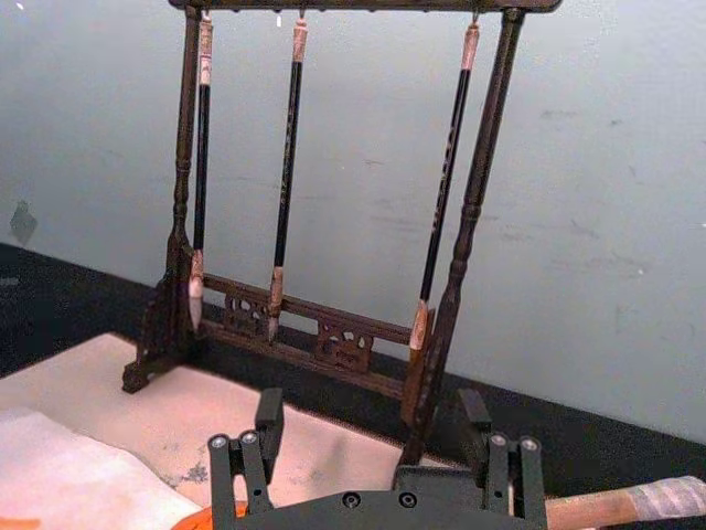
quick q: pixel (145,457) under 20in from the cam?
yes
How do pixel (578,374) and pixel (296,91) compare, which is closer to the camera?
pixel (296,91)
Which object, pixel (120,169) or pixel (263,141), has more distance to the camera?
pixel (120,169)
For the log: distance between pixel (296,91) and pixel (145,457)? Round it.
around 12in
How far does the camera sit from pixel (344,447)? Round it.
around 14in
